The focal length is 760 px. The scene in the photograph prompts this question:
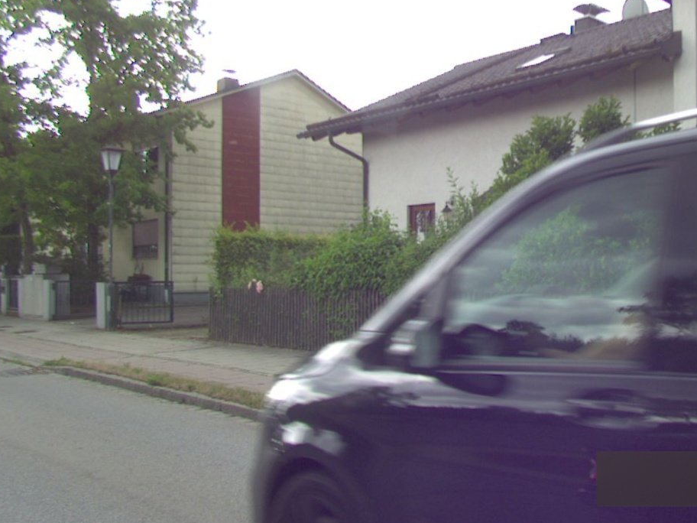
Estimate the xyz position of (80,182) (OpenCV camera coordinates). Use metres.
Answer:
(-7.55, -2.23, 23.72)

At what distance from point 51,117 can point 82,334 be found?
8.47 m

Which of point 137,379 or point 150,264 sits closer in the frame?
point 137,379

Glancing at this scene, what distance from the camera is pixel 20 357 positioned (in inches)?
562

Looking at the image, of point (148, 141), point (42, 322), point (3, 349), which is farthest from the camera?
point (148, 141)

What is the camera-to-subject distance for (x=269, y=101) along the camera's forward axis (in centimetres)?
2929

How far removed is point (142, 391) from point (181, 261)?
58.4 ft

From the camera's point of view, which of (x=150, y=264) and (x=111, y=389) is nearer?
(x=111, y=389)

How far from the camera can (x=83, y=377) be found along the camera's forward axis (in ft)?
36.8

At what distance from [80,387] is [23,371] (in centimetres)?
259

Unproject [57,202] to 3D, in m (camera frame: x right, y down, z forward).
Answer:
(-9.44, -1.93, 27.42)

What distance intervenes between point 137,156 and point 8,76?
5.89m

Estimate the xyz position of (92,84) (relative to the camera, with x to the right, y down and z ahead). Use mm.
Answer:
(-8185, -5653, 26829)

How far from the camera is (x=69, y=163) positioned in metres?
23.7

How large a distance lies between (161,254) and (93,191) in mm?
3716

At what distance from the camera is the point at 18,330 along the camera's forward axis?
20.2 metres

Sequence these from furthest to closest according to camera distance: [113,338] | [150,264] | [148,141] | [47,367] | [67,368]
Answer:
[150,264], [148,141], [113,338], [47,367], [67,368]

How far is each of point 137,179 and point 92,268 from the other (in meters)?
4.21

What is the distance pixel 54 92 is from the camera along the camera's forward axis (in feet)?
72.3

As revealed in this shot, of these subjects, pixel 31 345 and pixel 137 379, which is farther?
pixel 31 345

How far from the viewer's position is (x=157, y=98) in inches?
928

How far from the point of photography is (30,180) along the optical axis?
22.8 metres

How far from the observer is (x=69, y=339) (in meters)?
17.6
